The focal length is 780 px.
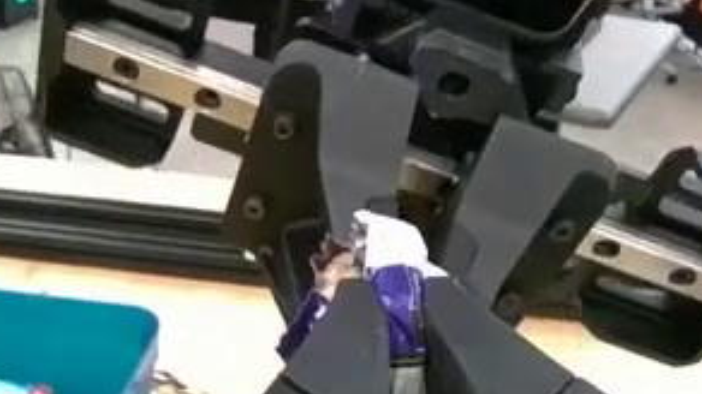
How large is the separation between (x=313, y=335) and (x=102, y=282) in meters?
0.475

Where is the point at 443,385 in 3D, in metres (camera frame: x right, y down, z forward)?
(0.010, 0.020, 0.084)

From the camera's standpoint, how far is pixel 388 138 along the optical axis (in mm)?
164

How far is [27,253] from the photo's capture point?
545 millimetres

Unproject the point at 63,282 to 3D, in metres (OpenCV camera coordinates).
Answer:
(-0.195, 0.058, 0.521)

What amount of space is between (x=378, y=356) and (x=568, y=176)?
100 mm

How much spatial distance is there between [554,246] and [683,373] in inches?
14.70

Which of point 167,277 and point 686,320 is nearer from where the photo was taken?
point 686,320

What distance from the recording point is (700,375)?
0.495 m

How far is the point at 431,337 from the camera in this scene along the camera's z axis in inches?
3.49

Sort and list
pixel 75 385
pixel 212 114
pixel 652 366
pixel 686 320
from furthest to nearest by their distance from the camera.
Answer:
pixel 652 366, pixel 75 385, pixel 686 320, pixel 212 114

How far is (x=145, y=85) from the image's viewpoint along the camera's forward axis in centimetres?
17.9

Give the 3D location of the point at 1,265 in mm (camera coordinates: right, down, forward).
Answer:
(-243, 48, 531)

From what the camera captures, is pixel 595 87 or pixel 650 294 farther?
pixel 595 87

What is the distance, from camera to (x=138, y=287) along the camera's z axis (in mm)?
528

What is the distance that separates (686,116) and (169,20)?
419.2cm

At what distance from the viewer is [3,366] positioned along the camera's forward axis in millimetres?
380

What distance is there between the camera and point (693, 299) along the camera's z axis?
19.4 centimetres

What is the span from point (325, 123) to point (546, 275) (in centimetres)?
6.2

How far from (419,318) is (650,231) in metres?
0.115

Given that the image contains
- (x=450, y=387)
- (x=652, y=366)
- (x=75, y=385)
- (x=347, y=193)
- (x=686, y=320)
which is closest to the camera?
(x=450, y=387)

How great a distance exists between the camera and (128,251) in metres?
0.544
